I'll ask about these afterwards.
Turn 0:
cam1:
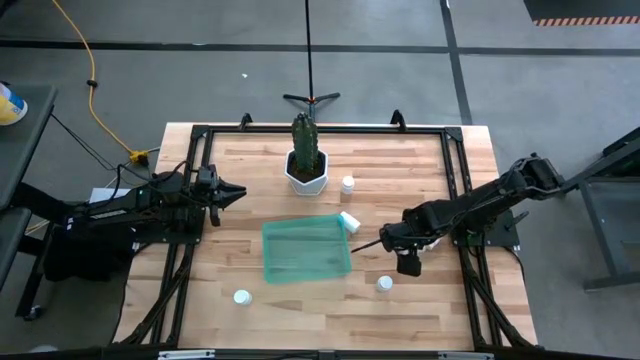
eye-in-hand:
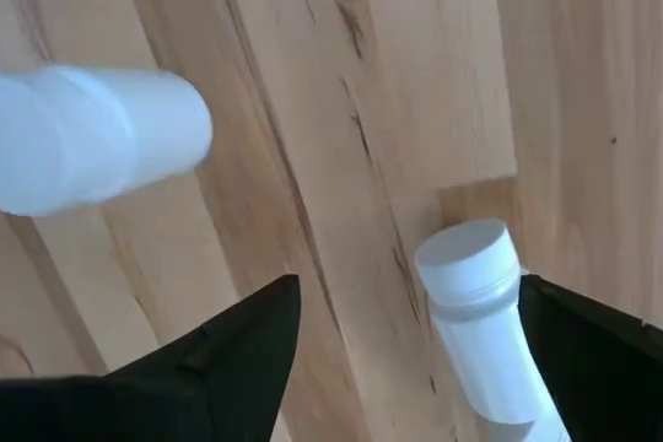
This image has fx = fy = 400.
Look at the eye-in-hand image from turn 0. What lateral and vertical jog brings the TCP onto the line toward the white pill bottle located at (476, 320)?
Adjust 0.023 m to the right and 0.024 m down.
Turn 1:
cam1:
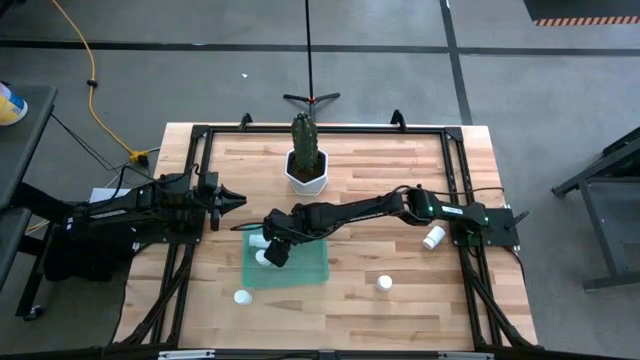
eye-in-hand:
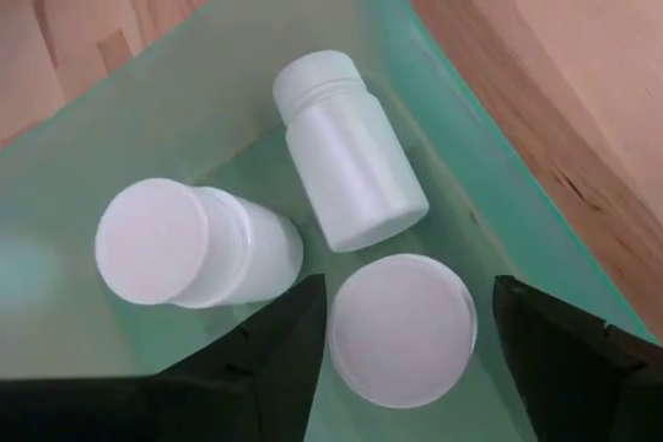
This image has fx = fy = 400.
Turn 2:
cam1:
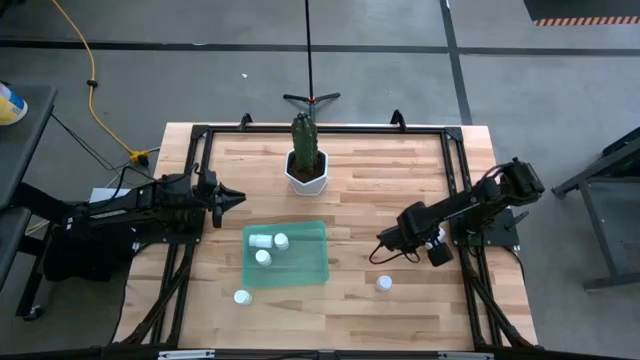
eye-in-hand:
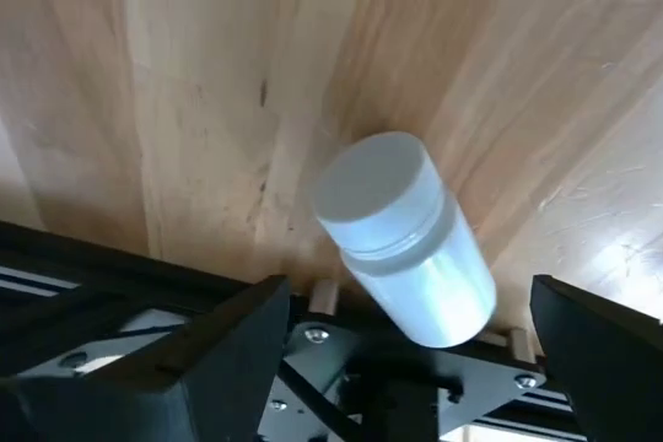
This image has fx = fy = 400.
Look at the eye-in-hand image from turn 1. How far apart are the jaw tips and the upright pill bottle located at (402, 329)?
0.016 m.
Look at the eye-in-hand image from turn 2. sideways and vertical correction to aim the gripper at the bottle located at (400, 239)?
0.005 m to the left and 0.013 m up, then it's aligned.
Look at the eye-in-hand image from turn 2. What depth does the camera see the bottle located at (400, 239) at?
Depth: 0.108 m.
